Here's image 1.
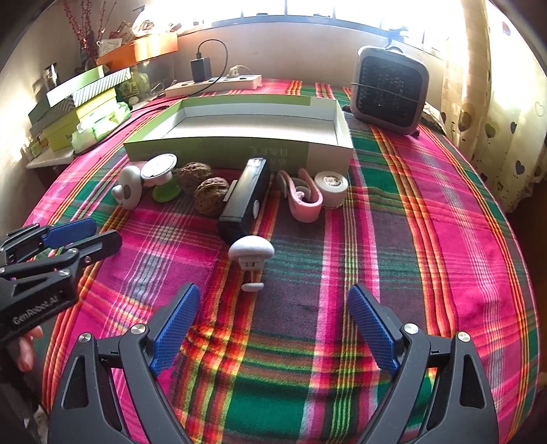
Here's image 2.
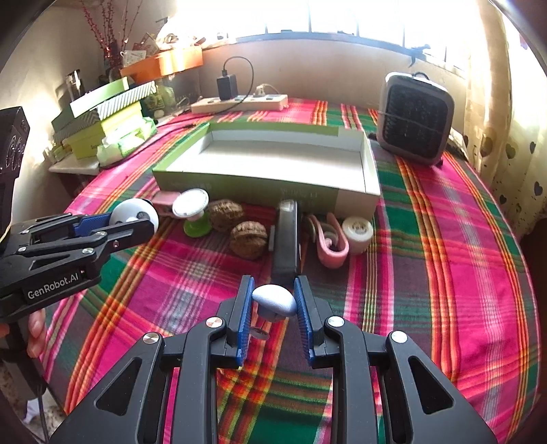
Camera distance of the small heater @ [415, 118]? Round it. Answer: 0.22 m
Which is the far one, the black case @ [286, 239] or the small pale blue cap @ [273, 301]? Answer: the black case
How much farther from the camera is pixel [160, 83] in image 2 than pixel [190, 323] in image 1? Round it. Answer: 0.36 m
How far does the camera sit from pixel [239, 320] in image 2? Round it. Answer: 0.08 m
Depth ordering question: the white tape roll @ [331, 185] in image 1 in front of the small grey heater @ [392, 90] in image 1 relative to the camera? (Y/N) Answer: Y
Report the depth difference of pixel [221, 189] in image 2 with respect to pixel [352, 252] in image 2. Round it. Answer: 0.04 m
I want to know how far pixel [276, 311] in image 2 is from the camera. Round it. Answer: 0.10 m
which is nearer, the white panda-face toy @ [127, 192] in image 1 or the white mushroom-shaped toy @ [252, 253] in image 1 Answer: the white mushroom-shaped toy
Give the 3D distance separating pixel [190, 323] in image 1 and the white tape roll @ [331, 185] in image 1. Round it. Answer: 0.13 m
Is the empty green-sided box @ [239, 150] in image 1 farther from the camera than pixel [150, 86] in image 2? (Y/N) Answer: N
